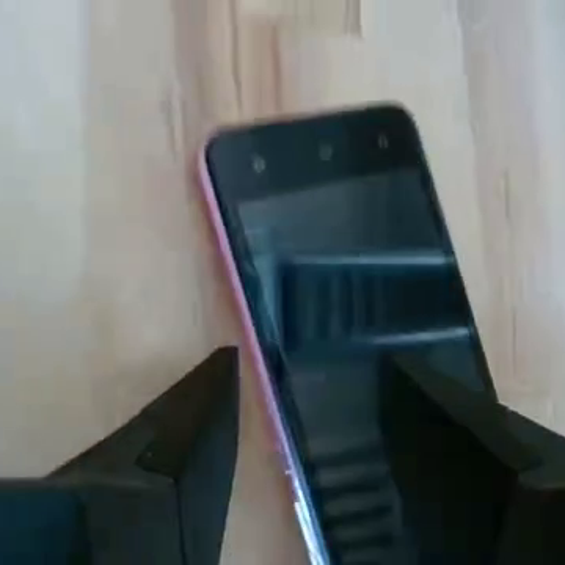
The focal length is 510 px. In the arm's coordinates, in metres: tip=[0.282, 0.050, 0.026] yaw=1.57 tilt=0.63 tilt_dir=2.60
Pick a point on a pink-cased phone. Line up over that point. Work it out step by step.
Pink-cased phone: pixel (269, 397)
Spot straight below the gripper: (262, 371)
Error right in the image ≈ 0.003 m
Error up in the image ≈ -0.007 m
Image right, in the arm's axes = (cos(yaw), sin(yaw)) = (cos(1.57), sin(1.57)) = (0.001, 1.000)
Image up, in the arm's axes = (-sin(yaw), cos(yaw)) = (-1.000, 0.001)
Move = error right × image right + error up × image up = 0.003 × (0.001, 1.000) + (-0.007) × (-1.000, 0.001) = (0.007, 0.003) m
Goal = tip + move = (0.282, 0.050) + (0.007, 0.003) = (0.289, 0.053) m
Length of the move = √(0.007² + 0.003²) = 0.008 m
Already lined up (within 0.02 m)? 0.008 < 0.02, so yes
